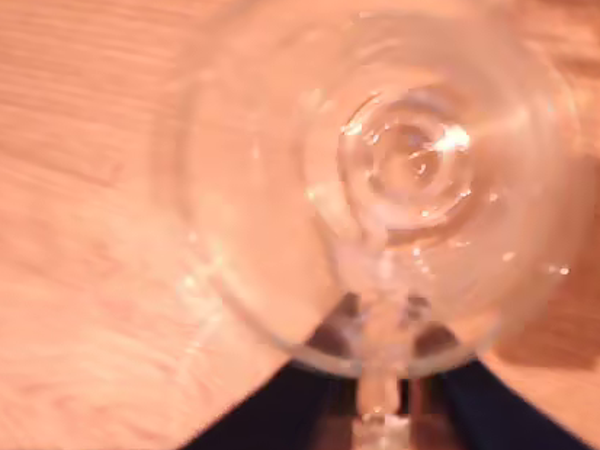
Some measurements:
### In the actual world, point (451, 52) is how far from point (339, 253)?
Approximately 73 millimetres.

### What's the range from the camera to point (565, 202)?
Approximately 198 millimetres.

### Tell me how far into the scene point (339, 253) sits, measured from the camera.
Approximately 215 millimetres.

### What is the Euclidean distance between point (157, 431) and point (333, 156)?
Approximately 113 millimetres.

### How far is point (157, 431) from where the picture was taken?
Approximately 238 millimetres.

